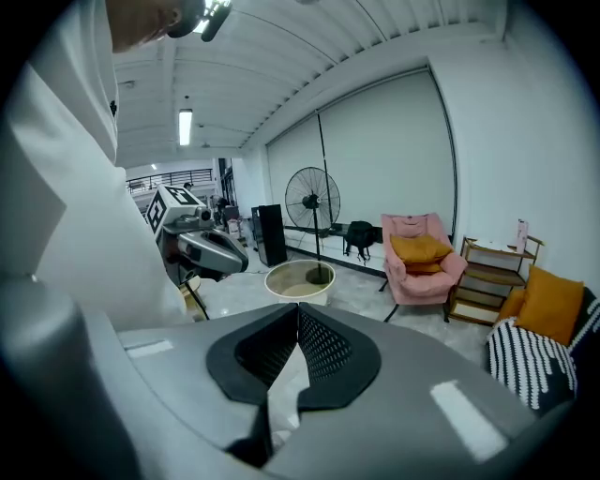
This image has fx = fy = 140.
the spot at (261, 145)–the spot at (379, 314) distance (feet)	13.1
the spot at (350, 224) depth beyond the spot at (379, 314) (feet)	2.9
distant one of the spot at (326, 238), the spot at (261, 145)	spot at (261, 145)
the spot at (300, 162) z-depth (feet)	8.4
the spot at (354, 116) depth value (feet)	5.2
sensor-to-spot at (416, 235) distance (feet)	3.9
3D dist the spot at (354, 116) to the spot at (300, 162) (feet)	4.2
